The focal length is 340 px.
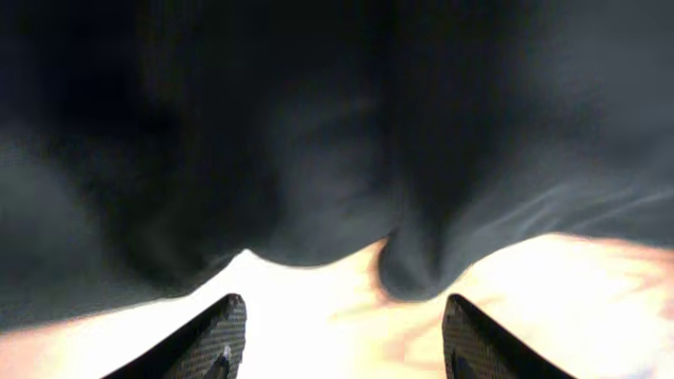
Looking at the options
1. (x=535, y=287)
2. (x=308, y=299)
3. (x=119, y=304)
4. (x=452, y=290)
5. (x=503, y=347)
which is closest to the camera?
(x=503, y=347)

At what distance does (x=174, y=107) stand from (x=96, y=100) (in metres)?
0.018

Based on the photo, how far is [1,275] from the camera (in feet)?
0.335

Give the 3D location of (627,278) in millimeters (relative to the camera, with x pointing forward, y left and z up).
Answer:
(219, -186, -57)

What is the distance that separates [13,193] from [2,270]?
1.12 inches

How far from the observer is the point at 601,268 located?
0.203 m

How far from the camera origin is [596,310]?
229 mm

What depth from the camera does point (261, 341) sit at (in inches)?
5.95

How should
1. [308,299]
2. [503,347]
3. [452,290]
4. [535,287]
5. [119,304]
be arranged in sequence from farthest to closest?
1. [535,287]
2. [452,290]
3. [308,299]
4. [119,304]
5. [503,347]

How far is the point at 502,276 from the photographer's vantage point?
0.583 feet

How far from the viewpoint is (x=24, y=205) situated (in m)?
0.094

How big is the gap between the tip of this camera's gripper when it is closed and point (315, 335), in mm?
73

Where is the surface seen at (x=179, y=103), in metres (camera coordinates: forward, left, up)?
(0.093, 0.044, 0.024)

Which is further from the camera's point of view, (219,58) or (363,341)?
(363,341)

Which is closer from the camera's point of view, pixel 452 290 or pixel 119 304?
pixel 119 304

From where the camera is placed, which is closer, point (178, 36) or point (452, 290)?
point (178, 36)

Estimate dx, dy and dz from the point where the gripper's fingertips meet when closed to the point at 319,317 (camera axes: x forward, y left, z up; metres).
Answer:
(0.059, 0.008, -0.024)

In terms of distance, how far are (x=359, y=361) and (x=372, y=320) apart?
0.104ft

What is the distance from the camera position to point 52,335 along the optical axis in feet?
0.391

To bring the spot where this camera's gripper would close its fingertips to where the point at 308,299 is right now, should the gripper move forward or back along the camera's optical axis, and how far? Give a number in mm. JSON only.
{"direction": "forward", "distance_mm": 51}

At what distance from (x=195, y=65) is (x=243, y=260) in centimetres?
7.0

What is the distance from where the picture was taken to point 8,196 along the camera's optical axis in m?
0.091

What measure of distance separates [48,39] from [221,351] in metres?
0.083

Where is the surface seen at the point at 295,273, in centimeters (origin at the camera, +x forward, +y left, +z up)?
(13.7, 1.8, -3.3)

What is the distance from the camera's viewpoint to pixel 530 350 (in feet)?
0.210

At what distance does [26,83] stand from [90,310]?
0.252ft

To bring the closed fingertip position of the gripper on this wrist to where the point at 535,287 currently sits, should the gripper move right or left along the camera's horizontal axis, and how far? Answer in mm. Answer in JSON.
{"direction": "right", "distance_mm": 112}
